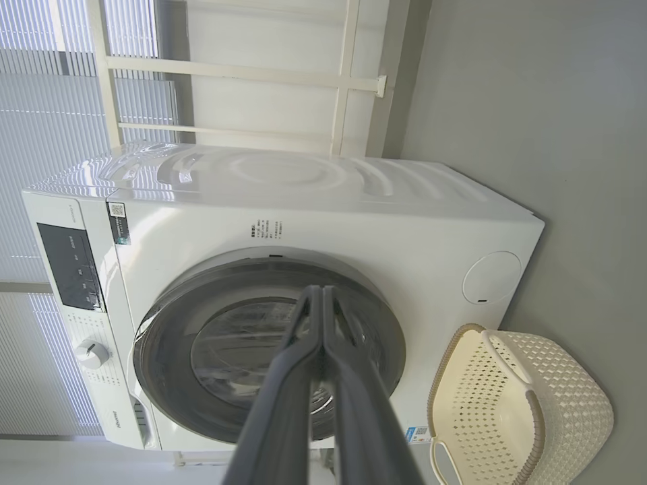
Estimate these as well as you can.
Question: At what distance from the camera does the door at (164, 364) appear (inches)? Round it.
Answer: 21 inches

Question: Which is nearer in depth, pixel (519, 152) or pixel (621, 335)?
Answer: Pixel (621, 335)

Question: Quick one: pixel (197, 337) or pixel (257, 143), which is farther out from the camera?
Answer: Pixel (257, 143)

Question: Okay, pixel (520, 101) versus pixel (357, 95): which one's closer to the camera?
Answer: Pixel (520, 101)

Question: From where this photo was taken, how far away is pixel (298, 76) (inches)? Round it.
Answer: 43 inches

